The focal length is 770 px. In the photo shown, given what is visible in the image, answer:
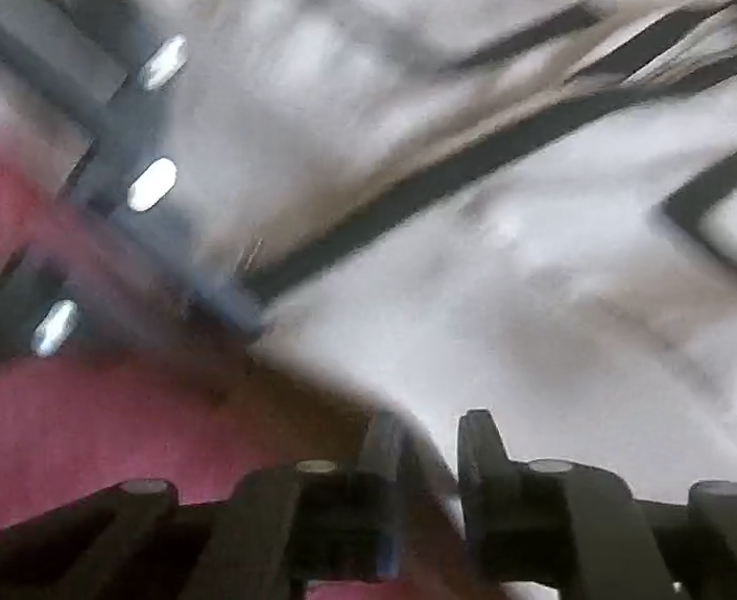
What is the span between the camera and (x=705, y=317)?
22.6 cm

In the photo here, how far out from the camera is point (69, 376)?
0.691 ft

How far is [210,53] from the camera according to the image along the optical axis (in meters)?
0.308

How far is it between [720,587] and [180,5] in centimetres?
33.3

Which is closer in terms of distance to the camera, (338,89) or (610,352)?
(610,352)

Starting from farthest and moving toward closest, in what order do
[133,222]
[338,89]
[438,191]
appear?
[338,89] > [438,191] > [133,222]

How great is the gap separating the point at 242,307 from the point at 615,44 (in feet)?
0.785

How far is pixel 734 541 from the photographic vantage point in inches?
2.88

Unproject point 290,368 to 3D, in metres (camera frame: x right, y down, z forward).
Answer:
(-0.021, 0.018, 0.209)

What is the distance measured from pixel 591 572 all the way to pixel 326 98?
0.816 ft

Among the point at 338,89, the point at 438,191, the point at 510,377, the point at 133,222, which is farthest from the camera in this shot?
the point at 338,89

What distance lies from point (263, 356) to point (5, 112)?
0.509ft

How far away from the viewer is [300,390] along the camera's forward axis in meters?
0.209

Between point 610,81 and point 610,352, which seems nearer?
point 610,352

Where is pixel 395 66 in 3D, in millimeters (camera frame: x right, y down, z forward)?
(10, -96, 313)

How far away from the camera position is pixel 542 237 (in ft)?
0.808

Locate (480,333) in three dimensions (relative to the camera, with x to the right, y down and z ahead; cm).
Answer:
(3.2, 1.0, 22.1)

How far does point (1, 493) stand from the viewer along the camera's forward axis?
7.29 inches

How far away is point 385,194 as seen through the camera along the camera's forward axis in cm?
24.9

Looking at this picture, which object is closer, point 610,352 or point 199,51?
point 610,352

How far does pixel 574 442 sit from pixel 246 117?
16.8 centimetres

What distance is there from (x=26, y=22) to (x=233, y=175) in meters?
0.121

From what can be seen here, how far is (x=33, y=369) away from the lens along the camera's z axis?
21.1 cm
